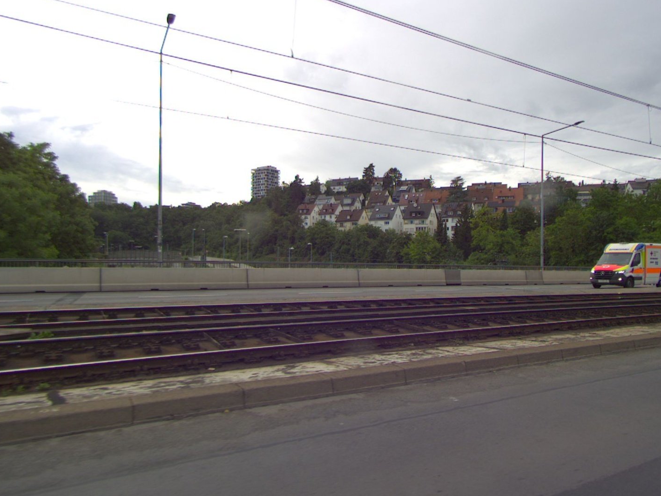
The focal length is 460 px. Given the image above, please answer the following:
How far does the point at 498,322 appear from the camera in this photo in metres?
10.7

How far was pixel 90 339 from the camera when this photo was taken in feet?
22.6

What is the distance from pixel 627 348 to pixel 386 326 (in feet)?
13.9

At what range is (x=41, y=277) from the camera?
664 inches

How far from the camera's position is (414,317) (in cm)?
1029

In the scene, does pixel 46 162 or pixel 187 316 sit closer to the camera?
pixel 187 316

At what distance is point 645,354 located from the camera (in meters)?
7.32

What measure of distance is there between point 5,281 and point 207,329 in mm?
12800

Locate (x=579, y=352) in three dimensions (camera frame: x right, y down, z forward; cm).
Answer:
(391, 158, 722)

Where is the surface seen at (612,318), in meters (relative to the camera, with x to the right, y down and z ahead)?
(7.09, 1.71, 11.60)

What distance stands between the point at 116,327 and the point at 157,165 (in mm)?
15015

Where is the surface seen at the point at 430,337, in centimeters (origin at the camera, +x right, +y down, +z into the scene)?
(185, 159, 846)

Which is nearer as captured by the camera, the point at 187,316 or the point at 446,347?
the point at 446,347

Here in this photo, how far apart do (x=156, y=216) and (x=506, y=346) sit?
1795 centimetres

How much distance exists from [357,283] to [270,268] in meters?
4.85

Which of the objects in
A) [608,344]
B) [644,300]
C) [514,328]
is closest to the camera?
[608,344]

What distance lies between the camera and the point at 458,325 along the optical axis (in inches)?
397

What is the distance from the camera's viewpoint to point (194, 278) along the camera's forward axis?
19689mm

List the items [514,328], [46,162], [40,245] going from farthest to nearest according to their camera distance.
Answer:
[46,162]
[40,245]
[514,328]

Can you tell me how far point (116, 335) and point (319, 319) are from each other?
3678 mm

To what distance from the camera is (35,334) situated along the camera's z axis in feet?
24.0

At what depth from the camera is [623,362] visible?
668cm
